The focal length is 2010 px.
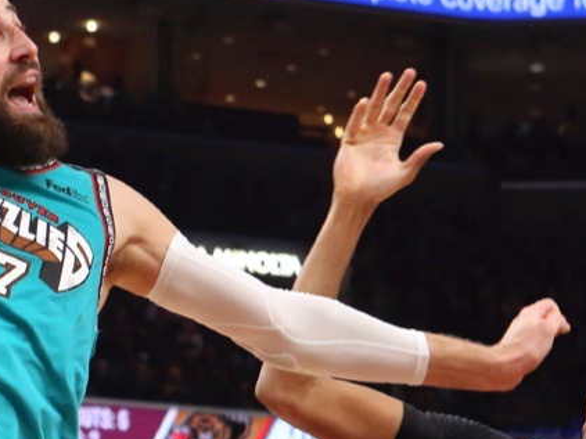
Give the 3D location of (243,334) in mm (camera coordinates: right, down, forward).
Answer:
(-102, 236, 4125)

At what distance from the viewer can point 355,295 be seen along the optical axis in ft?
101

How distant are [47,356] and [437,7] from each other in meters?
29.6

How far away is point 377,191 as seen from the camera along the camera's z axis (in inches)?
184

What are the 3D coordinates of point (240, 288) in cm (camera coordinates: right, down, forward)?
(-11, 14, 408)

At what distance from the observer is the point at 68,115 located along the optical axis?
30.1m

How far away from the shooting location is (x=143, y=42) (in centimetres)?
3464

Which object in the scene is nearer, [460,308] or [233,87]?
[460,308]

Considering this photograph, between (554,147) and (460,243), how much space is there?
2979mm

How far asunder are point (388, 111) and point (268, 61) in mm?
31173

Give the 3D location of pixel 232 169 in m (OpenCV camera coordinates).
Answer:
(-0.99, -0.81, 32.50)

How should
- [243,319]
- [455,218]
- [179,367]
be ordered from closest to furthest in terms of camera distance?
[243,319] → [179,367] → [455,218]

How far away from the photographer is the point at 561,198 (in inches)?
1341

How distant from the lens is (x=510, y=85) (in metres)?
36.7

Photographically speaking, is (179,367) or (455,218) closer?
(179,367)

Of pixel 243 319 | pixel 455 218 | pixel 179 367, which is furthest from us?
pixel 455 218

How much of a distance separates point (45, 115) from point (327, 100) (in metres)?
33.1

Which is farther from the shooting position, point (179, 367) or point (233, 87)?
point (233, 87)

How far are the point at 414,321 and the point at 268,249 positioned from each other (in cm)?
266

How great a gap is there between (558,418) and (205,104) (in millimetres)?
10308

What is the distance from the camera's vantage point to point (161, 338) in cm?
2810

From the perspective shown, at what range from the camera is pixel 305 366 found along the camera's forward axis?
13.8ft

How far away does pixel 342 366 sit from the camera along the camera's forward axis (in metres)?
4.17
